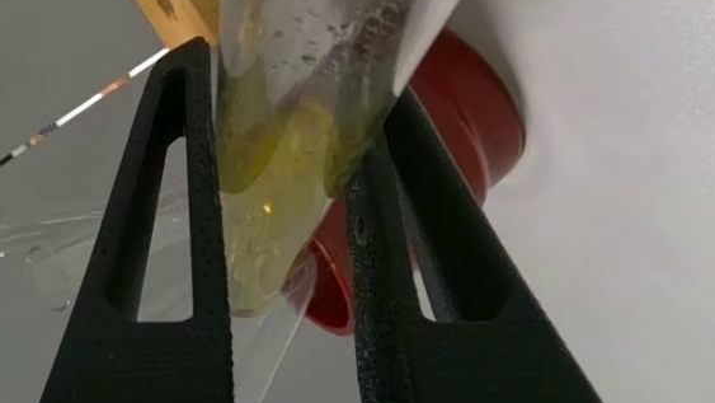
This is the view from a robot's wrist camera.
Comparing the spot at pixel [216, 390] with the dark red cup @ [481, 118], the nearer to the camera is the spot at pixel [216, 390].
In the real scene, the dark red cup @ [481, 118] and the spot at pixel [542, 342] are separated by 20.5 cm, point to point.
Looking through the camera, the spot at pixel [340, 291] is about 29.8 cm away.
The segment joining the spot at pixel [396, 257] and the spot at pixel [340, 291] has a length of 20.6 cm.
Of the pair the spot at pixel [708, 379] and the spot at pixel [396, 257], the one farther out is the spot at pixel [708, 379].
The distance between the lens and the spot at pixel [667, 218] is 27.8 cm.
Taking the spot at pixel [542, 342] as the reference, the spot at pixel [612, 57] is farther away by 16.4 cm.
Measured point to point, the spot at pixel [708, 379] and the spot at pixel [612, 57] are 13.4 cm apart.
